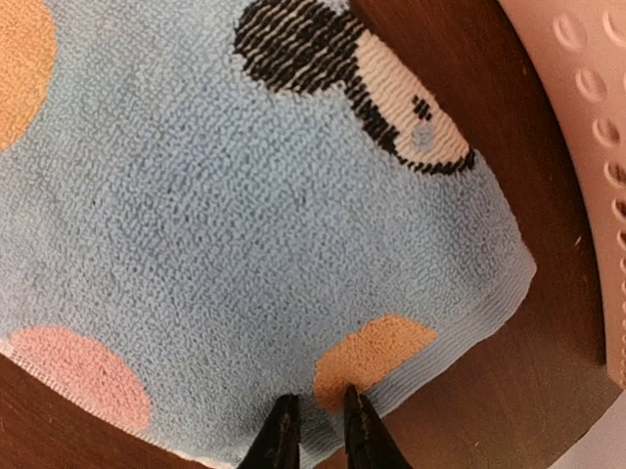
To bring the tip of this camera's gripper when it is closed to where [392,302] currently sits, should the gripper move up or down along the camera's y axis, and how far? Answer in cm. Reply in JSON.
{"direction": "up", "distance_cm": 3.7}

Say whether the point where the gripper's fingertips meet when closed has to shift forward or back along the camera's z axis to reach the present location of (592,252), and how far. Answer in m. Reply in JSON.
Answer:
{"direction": "forward", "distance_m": 0.018}

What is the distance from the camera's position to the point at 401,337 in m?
0.085

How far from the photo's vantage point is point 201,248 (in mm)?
67

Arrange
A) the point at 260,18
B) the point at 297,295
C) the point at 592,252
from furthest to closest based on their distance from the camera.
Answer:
1. the point at 592,252
2. the point at 297,295
3. the point at 260,18

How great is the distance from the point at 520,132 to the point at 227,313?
9.6cm

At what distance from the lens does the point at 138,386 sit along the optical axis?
0.074 m

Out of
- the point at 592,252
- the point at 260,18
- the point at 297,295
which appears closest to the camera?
the point at 260,18

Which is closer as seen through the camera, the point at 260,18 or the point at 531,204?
the point at 260,18

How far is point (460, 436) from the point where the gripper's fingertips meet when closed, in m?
0.088

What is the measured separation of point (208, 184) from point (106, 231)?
25mm

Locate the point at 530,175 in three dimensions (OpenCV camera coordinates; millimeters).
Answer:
(68, -18, 89)

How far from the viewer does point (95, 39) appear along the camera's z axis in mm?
48

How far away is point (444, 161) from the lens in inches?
2.71

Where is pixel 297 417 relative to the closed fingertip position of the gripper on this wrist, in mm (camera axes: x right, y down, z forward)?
(-7, -2, -8)

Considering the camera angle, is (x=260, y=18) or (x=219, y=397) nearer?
(x=260, y=18)

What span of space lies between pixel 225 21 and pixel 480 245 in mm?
77

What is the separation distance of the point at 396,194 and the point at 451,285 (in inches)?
1.20

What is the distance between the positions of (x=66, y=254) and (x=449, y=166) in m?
0.089

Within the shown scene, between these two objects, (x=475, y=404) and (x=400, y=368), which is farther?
(x=475, y=404)

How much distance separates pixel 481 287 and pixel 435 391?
5.3 cm

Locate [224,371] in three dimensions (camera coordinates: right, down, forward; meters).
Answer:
(-0.024, 0.036, 0.078)

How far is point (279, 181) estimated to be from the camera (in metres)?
0.065

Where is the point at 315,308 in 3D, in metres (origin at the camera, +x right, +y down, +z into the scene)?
(-0.001, 0.018, 0.077)

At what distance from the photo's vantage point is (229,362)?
78mm

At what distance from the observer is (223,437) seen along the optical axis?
0.277 ft

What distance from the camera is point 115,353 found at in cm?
7.1
